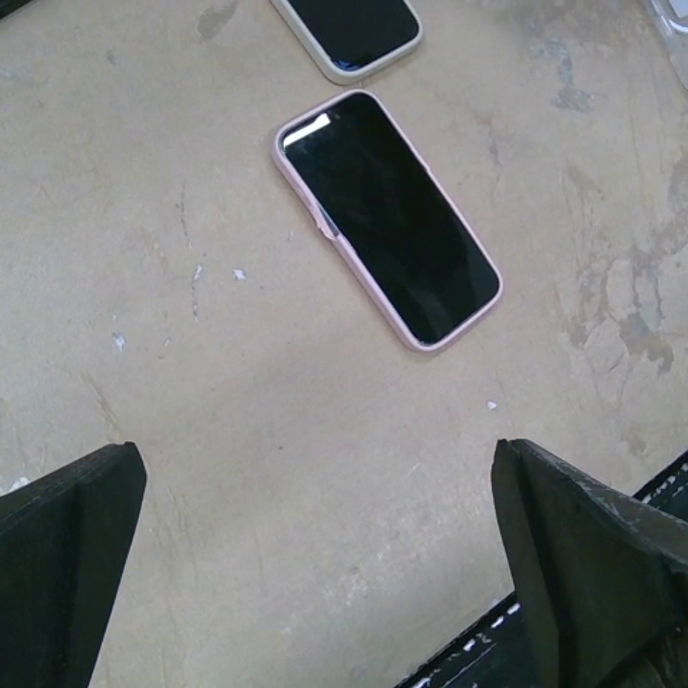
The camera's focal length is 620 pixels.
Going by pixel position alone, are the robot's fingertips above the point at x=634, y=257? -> no
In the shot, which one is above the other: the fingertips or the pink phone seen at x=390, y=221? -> the pink phone seen at x=390, y=221
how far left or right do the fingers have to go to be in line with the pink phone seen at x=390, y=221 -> 30mm right
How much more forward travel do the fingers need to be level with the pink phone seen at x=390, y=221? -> about 211mm
